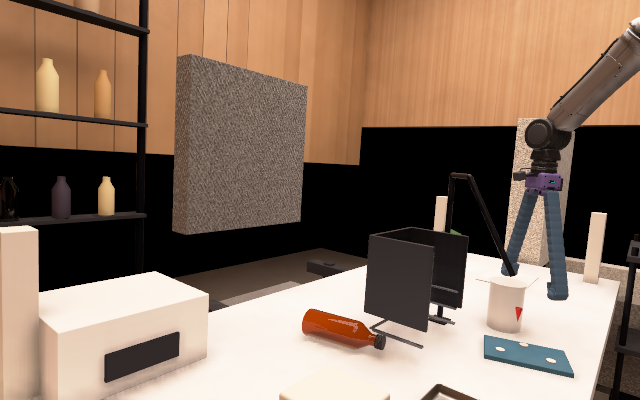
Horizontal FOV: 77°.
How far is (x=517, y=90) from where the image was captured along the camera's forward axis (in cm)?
308.2

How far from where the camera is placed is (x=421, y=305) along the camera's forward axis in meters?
0.873

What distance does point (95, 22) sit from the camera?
71.60 inches

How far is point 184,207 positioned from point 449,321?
0.936m

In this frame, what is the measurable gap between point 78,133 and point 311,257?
3482 millimetres

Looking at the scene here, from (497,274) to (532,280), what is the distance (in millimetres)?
130

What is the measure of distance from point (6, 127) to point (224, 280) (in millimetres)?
2498

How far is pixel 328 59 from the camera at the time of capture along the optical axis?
348.8cm

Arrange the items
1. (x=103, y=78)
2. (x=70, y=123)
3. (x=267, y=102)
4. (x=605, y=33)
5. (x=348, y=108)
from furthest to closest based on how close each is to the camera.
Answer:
(x=348, y=108) → (x=605, y=33) → (x=70, y=123) → (x=103, y=78) → (x=267, y=102)

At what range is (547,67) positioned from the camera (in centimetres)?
294.9

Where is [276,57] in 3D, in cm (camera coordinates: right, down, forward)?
(-32.8, -107.3, 301.7)

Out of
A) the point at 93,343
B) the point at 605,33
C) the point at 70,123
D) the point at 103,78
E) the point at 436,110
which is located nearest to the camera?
the point at 93,343

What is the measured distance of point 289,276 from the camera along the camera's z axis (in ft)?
13.961

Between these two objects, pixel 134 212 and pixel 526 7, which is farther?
pixel 526 7

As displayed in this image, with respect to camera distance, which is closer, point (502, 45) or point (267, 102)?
point (267, 102)

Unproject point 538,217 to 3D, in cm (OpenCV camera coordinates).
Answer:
(103.9, 8.3, 190.4)

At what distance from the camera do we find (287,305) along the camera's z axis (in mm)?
1187

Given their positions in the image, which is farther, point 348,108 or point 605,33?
point 348,108

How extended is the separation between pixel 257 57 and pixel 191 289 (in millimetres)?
2359

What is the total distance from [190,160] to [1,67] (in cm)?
112.2

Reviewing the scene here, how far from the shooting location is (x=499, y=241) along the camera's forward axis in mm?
933

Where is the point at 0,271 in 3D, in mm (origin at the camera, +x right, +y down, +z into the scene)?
(-506, 113, 634)

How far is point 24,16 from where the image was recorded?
1.811 metres
